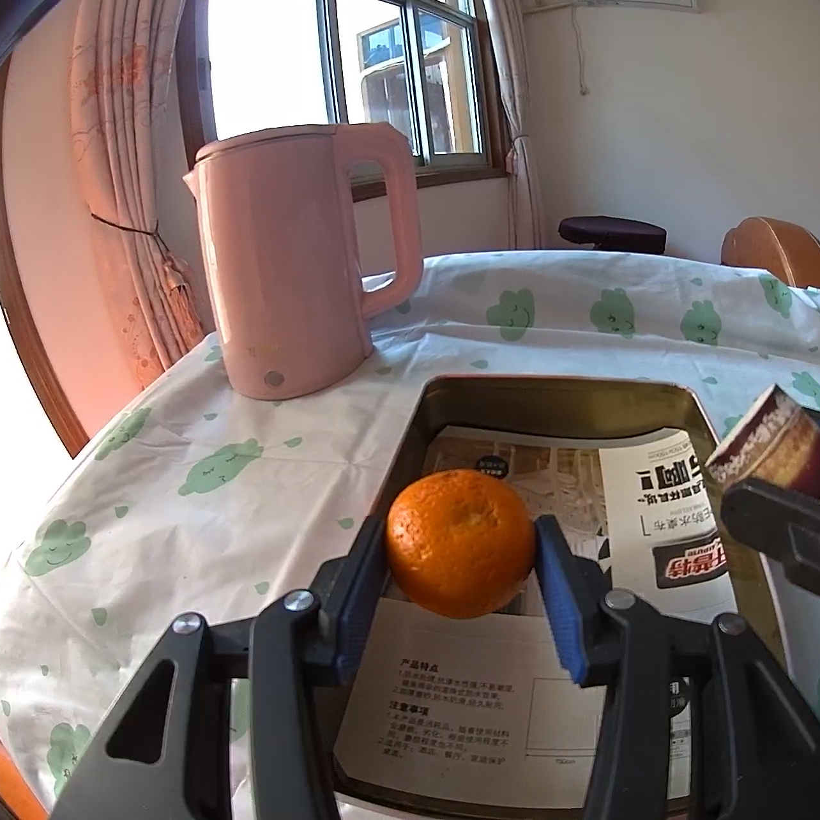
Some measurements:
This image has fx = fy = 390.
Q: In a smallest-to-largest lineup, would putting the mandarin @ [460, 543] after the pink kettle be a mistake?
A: yes
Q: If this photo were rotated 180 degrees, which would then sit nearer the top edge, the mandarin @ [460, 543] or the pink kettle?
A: the mandarin
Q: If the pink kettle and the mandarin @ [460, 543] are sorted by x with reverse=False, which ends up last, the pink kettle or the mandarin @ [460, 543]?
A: the mandarin
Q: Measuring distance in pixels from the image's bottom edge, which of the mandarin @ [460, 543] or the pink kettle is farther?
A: the pink kettle
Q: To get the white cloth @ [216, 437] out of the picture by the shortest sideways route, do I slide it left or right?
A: left
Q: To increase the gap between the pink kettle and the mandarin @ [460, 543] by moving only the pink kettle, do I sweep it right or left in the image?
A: left
